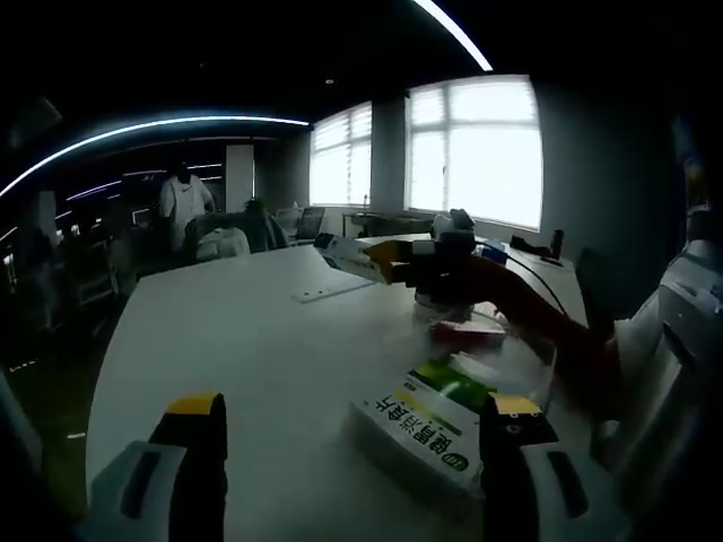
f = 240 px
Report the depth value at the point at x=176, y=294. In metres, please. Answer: 0.53
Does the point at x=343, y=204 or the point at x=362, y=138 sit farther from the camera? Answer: point at x=343, y=204
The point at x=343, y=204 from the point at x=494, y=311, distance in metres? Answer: 3.97
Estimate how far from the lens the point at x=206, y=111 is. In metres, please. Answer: 2.57
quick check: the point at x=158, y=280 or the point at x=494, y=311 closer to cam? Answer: point at x=494, y=311
